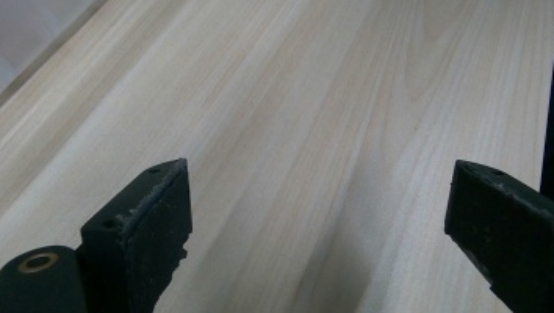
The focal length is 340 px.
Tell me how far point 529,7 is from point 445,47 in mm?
73

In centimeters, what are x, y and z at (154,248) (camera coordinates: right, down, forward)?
(-2.6, 1.9, 7.3)

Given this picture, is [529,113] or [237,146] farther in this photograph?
[529,113]

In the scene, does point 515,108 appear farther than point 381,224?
Yes

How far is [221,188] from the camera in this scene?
13.4 centimetres

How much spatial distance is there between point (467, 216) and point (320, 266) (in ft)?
0.189

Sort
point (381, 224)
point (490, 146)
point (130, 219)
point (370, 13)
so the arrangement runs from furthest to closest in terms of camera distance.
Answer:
point (370, 13) > point (490, 146) > point (381, 224) > point (130, 219)

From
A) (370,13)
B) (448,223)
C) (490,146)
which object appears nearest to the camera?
(448,223)

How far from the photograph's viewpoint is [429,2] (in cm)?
18.9

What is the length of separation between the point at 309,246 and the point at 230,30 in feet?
0.353

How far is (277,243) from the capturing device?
128 millimetres

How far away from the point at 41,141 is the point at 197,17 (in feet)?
0.286

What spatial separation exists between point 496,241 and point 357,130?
8.2 cm

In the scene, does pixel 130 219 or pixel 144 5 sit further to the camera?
pixel 144 5

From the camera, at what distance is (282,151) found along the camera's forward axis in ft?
0.471

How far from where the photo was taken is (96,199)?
0.127 metres

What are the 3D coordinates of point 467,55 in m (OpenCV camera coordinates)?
(0.101, -0.054, 0.177)

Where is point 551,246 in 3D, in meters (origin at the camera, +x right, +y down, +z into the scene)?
(0.053, 0.017, 0.063)

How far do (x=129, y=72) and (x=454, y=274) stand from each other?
0.523ft

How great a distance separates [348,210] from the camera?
0.448ft

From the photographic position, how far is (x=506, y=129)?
161 mm

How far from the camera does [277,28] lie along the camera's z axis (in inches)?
6.65

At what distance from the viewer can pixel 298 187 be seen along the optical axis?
0.453 ft
